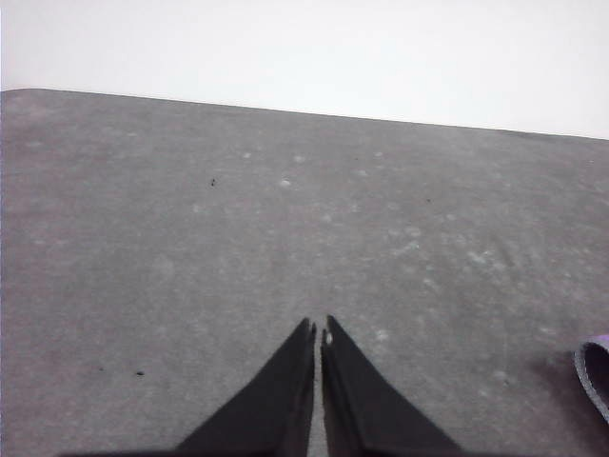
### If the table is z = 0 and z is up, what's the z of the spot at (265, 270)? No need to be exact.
0 inches

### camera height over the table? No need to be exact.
8 inches

